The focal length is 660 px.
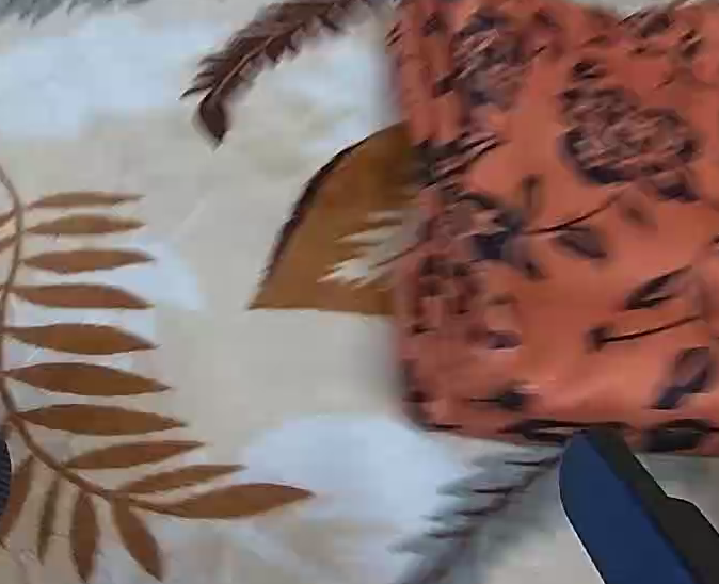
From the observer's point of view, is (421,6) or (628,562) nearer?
(628,562)

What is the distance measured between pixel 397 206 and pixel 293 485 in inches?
5.11

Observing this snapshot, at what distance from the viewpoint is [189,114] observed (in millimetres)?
289

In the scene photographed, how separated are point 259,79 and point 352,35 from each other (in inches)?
2.58

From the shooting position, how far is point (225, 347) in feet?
0.746

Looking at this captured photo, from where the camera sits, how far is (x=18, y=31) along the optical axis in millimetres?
300

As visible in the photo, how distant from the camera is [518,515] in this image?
20.8cm

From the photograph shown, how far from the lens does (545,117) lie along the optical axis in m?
0.253

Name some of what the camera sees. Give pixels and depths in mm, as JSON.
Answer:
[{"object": "folded garment", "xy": [625, 213], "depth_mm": 237}]

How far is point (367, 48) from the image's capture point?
1.103 ft

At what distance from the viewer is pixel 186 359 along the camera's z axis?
0.726 feet

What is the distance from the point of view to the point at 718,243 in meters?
0.235

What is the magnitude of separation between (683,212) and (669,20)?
17.2 centimetres

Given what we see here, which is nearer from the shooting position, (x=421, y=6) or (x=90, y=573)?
(x=90, y=573)

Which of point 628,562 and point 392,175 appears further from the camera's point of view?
point 392,175

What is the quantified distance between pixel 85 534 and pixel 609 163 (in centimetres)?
23.5

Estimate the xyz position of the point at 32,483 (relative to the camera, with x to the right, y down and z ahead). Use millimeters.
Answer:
(-102, 63, 185)

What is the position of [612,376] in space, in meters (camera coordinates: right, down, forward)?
(0.080, 0.027, 0.196)
